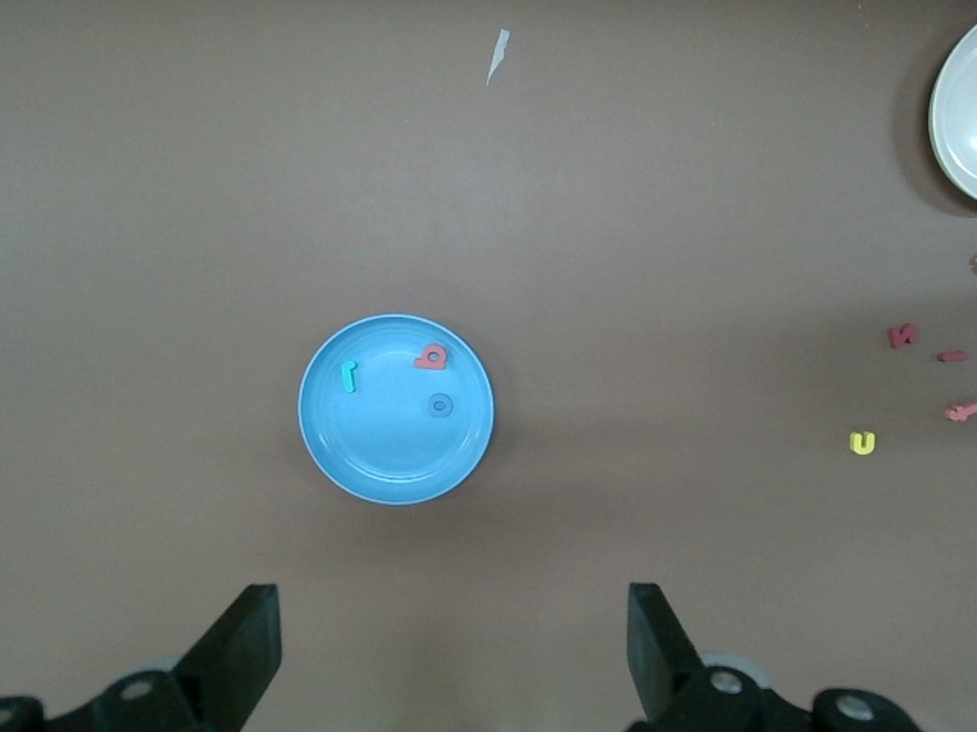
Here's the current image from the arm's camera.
> For a two-finger grasp, how wide is the blue plate at (394, 395), in cm?
19.8
> i need the depth for the blue plate at (394, 395)
I need it in cm.
62.0
